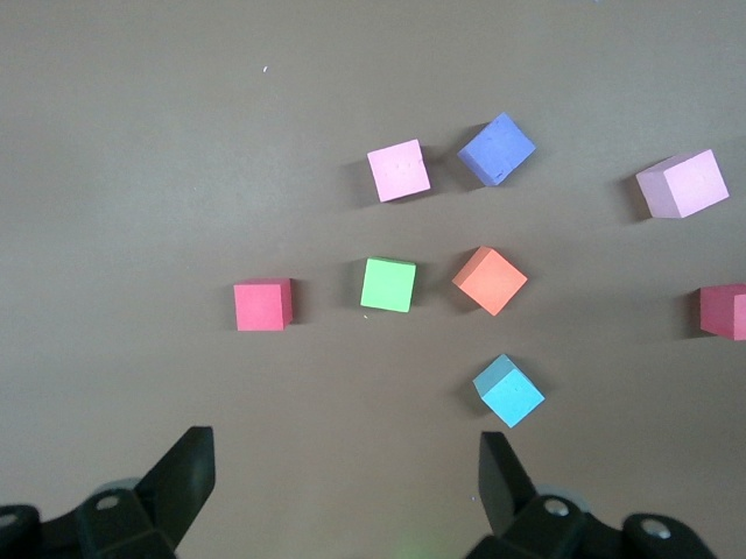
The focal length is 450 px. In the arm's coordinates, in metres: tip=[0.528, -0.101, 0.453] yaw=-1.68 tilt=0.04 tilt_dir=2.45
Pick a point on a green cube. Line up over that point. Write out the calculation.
Green cube: pixel (389, 278)
Going straight down, the gripper lands at: (376, 294)
Gap right in the image ≈ 0.016 m
Gap up in the image ≈ 0.020 m
Image right, in the arm's axes = (cos(yaw), sin(yaw)) = (cos(-1.68), sin(-1.68)) = (-0.109, -0.994)
Image up, in the arm's axes = (-sin(yaw), cos(yaw)) = (0.994, -0.109)
Move = gap right × image right + gap up × image up = 0.016 × (-0.109, -0.994) + 0.020 × (0.994, -0.109) = (0.018, -0.018) m
Target = tip + move = (0.528, -0.101) + (0.018, -0.018) = (0.546, -0.119) m
Length of the move = √(0.018² + (-0.018)²) = 0.025 m
Already lined up (within 0.02 m)? 0.025 ≥ 0.02, so no
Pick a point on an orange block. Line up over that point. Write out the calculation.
Orange block: pixel (491, 280)
Going straight down, the gripper lands at: (376, 294)
Gap right in the image ≈ 0.141 m
Gap up in the image ≈ 0.016 m
Image right, in the arm's axes = (cos(yaw), sin(yaw)) = (cos(-1.68), sin(-1.68)) = (-0.109, -0.994)
Image up, in the arm's axes = (-sin(yaw), cos(yaw)) = (0.994, -0.109)
Move = gap right × image right + gap up × image up = 0.141 × (-0.109, -0.994) + 0.016 × (0.994, -0.109) = (0.001, -0.142) m
Target = tip + move = (0.528, -0.101) + (0.001, -0.142) = (0.529, -0.243) m
Length of the move = √(0.001² + (-0.142)²) = 0.142 m
Already lined up (within 0.02 m)? 0.142 ≥ 0.02, so no
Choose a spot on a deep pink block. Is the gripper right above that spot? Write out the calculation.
Deep pink block: pixel (262, 299)
Going straight down, the gripper lands at: (376, 294)
Gap right in the image ≈ -0.142 m
Gap up in the image ≈ -0.005 m
Image right, in the arm's axes = (cos(yaw), sin(yaw)) = (cos(-1.68), sin(-1.68)) = (-0.109, -0.994)
Image up, in the arm's axes = (-sin(yaw), cos(yaw)) = (0.994, -0.109)
Move = gap right × image right + gap up × image up = -0.142 × (-0.109, -0.994) + (-0.005) × (0.994, -0.109) = (0.011, 0.142) m
Target = tip + move = (0.528, -0.101) + (0.011, 0.142) = (0.539, 0.041) m
Length of the move = √(0.011² + 0.142²) = 0.142 m
Lined up (within 0.02 m)? 0.142 ≥ 0.02, so no
